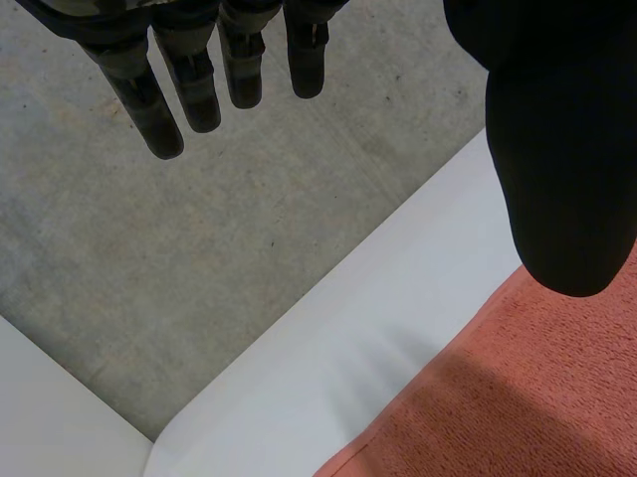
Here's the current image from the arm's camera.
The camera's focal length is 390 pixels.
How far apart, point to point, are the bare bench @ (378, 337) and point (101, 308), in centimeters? ~45.1 centimeters
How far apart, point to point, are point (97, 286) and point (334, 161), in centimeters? ~42.1 centimeters
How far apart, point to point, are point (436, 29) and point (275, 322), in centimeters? ~57.0 centimeters
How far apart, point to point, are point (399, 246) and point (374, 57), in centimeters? ~33.9 centimeters
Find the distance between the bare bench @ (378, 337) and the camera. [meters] ~0.374 meters
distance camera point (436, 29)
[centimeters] ~66.4 centimeters
